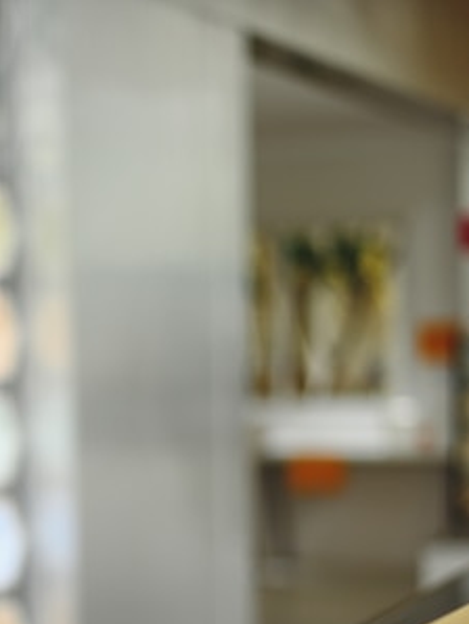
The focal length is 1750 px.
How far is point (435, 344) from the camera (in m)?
10.18
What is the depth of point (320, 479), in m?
10.66
